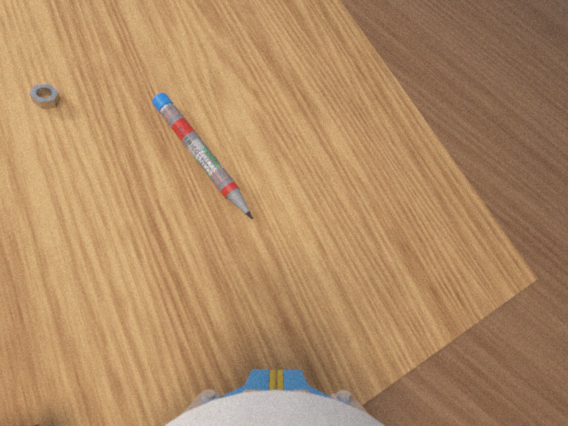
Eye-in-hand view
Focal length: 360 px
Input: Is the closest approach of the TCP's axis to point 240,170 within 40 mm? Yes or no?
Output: No
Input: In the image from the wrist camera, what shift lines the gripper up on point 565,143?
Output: Right by 317 mm and up by 123 mm
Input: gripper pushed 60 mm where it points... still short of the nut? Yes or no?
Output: Yes
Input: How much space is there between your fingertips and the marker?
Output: About 143 mm
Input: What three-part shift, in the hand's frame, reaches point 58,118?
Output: Left by 131 mm, up by 119 mm and forward by 84 mm
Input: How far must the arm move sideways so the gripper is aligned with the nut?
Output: Left by 140 mm
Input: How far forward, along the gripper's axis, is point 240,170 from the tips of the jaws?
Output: About 105 mm
